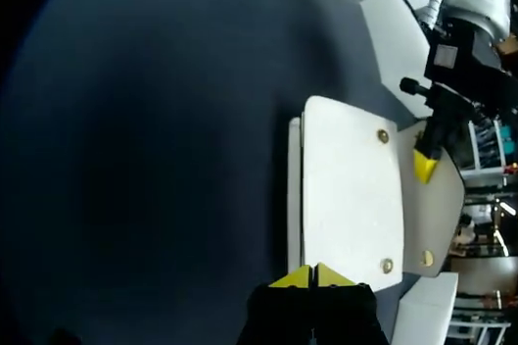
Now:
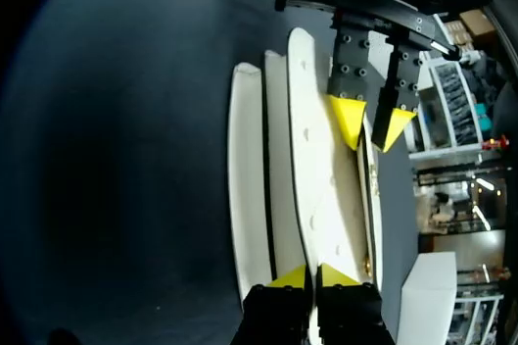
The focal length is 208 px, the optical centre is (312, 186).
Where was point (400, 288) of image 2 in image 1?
[398, 300]
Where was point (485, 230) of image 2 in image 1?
[503, 256]
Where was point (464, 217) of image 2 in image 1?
[485, 240]
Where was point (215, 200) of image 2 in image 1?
[246, 205]
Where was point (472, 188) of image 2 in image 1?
[495, 212]
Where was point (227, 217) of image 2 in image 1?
[253, 217]
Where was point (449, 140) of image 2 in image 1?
[474, 162]
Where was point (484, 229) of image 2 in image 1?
[502, 255]
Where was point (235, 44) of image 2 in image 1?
[265, 90]
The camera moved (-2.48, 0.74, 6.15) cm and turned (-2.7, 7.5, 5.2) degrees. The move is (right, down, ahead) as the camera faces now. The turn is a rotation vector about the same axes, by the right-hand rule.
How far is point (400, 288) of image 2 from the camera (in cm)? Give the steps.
In image 1: (398, 300)
Lens distortion: too large to triangulate
Estimated depth ~ 44.6 cm
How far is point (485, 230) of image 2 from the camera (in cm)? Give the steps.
In image 1: (503, 256)
Lens distortion: too large to triangulate
Estimated depth ~ 291.8 cm
